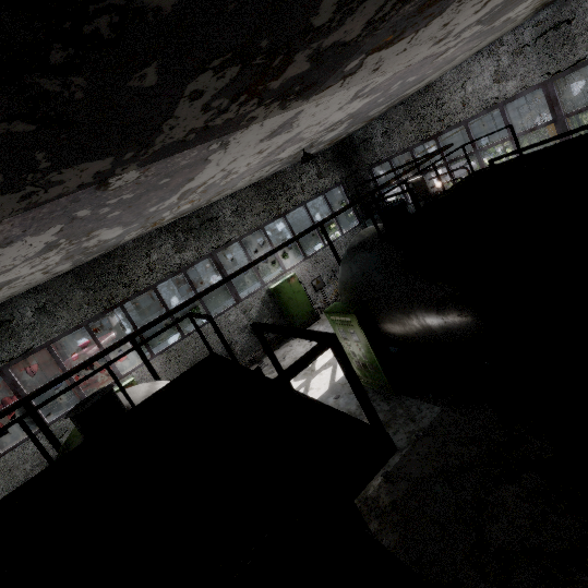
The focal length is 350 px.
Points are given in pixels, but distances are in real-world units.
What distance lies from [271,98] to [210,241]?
1015cm

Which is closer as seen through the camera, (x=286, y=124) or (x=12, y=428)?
(x=286, y=124)

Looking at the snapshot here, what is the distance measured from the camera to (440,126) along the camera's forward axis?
44.5ft

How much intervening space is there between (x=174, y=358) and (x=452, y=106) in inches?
564

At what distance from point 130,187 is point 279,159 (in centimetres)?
756

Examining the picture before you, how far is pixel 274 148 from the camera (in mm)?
9274

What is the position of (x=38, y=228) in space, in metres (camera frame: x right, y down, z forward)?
(-3.93, -1.02, 5.24)

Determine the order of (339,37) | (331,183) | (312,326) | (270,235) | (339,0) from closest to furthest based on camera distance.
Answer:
(339,0) < (339,37) < (312,326) < (331,183) < (270,235)

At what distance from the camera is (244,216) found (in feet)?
50.0

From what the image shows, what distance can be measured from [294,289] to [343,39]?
12172mm

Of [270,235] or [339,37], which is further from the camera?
[270,235]

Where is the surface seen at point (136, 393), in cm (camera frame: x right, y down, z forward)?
(-299, 187, 669)

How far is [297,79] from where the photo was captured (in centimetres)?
461

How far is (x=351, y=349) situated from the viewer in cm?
944

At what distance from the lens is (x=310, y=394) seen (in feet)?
36.0

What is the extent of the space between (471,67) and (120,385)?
1416cm

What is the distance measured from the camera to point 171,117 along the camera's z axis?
12.2 ft

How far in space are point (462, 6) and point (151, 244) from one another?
38.7ft

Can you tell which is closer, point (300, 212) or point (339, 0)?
point (339, 0)

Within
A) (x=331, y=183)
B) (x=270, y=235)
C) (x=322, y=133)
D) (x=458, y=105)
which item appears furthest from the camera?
(x=270, y=235)

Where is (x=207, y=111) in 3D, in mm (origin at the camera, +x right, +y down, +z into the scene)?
(-1048, -2226, 4099)

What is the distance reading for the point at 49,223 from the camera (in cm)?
525

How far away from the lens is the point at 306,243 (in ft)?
131
